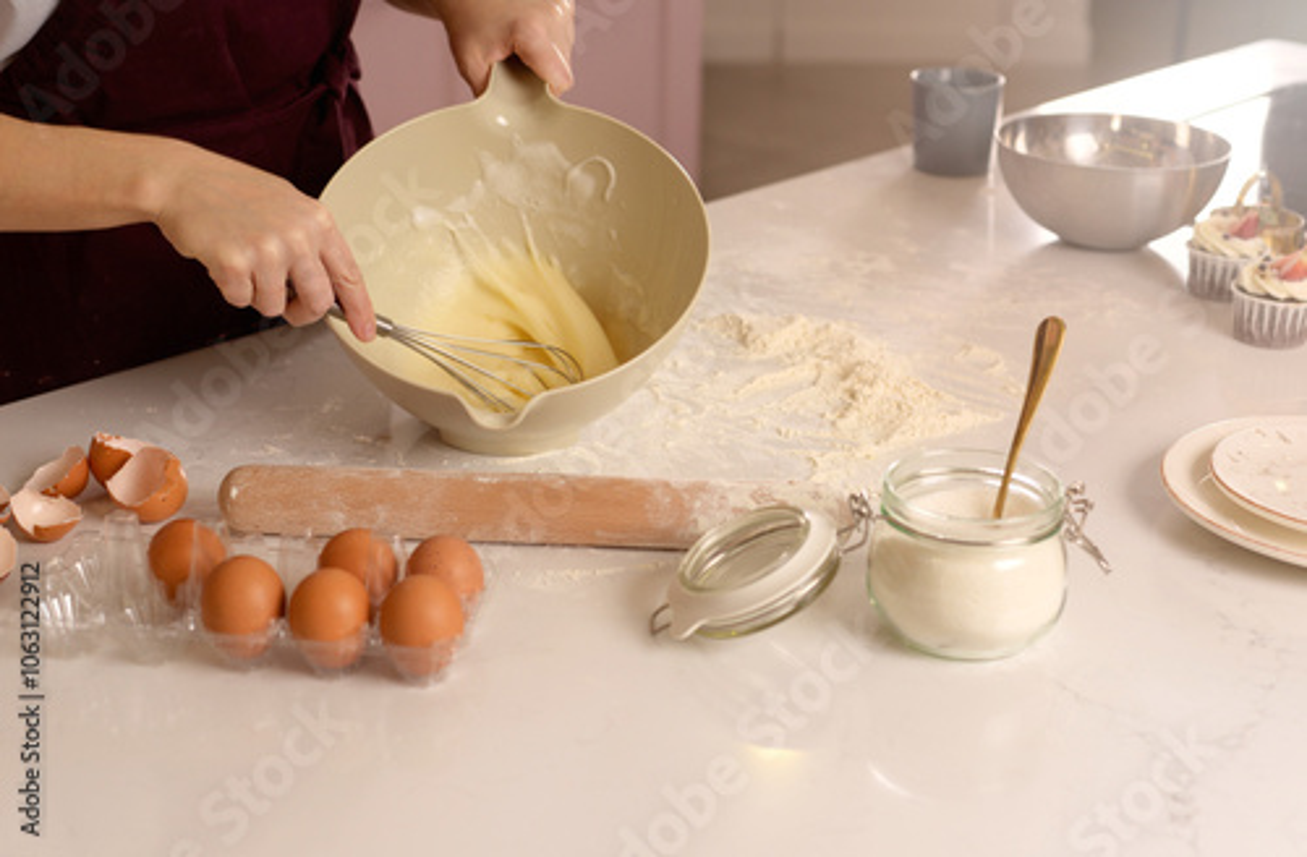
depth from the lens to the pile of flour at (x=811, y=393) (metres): 1.415
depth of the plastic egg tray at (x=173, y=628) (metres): 1.163
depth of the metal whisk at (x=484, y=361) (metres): 1.404
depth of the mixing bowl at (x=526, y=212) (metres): 1.431
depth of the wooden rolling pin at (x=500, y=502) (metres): 1.247
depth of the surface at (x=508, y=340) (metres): 1.380
